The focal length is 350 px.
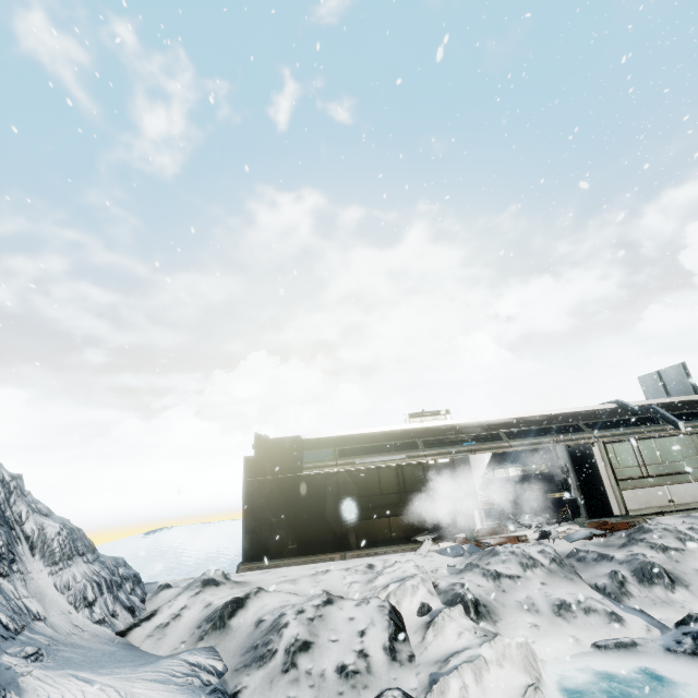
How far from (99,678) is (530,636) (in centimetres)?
781

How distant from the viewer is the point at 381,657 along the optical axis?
20.9ft

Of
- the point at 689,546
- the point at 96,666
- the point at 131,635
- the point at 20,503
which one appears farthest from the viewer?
the point at 689,546

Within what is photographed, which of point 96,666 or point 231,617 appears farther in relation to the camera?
point 231,617

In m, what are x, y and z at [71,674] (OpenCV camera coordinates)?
(-4.45, 5.23, 5.60)

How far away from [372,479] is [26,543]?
32.5 ft

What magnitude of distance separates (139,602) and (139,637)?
5.12ft

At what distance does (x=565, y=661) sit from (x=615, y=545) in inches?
223

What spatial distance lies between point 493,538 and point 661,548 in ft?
14.2

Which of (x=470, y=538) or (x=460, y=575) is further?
(x=470, y=538)

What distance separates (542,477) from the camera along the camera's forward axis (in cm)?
2153

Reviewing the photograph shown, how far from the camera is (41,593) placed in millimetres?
7426

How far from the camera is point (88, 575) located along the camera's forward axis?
832cm

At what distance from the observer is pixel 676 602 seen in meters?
7.80

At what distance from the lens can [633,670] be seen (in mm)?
6176

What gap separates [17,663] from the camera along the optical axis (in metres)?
5.55

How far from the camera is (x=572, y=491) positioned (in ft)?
42.6

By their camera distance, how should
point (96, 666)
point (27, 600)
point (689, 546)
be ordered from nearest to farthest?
1. point (96, 666)
2. point (27, 600)
3. point (689, 546)

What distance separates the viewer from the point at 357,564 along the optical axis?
11.1 metres

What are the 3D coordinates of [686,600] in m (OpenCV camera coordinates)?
(7.58, 5.64, 7.84)

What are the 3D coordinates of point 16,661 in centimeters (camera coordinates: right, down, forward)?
(-533, 501, 560)

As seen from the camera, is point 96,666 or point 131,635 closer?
point 96,666

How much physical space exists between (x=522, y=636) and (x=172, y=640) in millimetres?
7389
